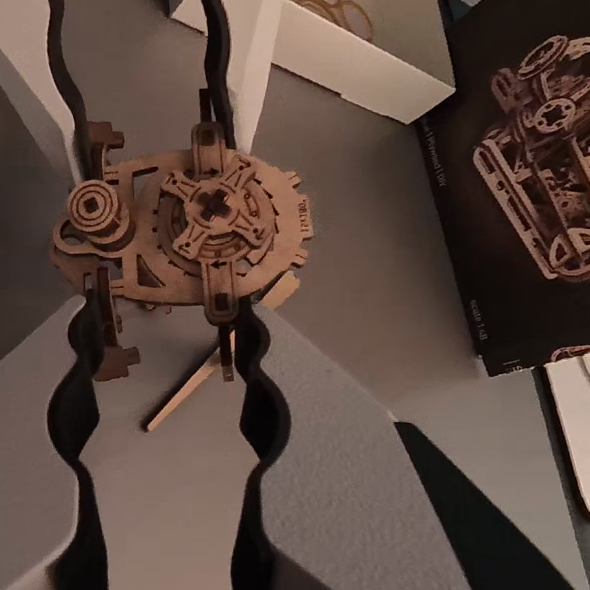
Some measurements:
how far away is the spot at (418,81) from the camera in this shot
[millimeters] 339 mm.
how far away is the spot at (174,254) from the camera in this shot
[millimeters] 142 mm.
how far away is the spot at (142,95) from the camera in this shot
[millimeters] 238 mm.
